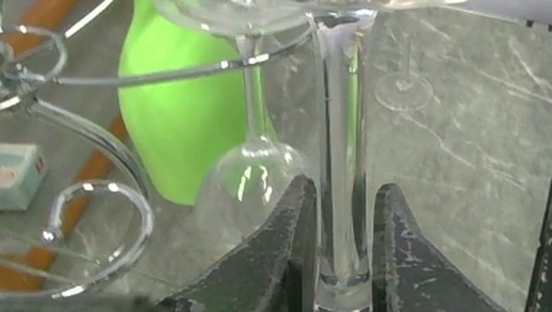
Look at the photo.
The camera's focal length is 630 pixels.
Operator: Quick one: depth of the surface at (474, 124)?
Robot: Approximately 66.5 cm
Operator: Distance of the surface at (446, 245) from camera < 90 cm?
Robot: Yes
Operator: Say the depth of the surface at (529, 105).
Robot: Approximately 68.0 cm
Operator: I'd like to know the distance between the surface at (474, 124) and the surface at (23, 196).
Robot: Approximately 44.8 cm
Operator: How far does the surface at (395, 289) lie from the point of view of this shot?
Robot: Approximately 8.4 cm
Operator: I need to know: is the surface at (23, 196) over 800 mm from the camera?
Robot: No
